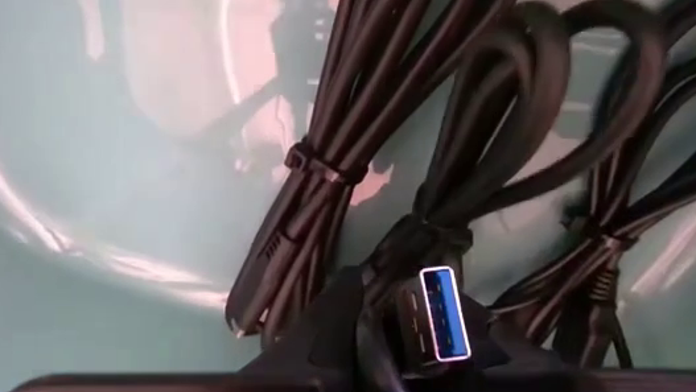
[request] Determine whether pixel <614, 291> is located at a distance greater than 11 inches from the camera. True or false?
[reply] False.
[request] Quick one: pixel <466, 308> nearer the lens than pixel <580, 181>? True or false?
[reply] True.
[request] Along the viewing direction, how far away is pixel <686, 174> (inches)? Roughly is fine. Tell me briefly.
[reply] About 4 inches from the camera.
